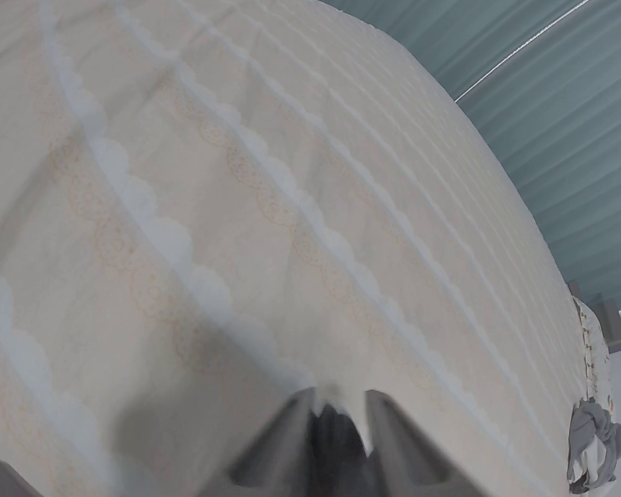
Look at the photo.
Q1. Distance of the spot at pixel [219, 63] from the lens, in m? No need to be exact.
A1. About 0.18 meters from the camera.

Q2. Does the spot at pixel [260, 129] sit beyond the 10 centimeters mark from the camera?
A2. Yes

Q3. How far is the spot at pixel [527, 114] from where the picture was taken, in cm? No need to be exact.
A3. Looks like 84 centimeters.

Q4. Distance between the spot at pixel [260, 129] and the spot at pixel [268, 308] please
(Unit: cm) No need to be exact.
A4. It's about 12 centimeters.

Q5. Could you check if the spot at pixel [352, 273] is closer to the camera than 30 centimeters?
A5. Yes

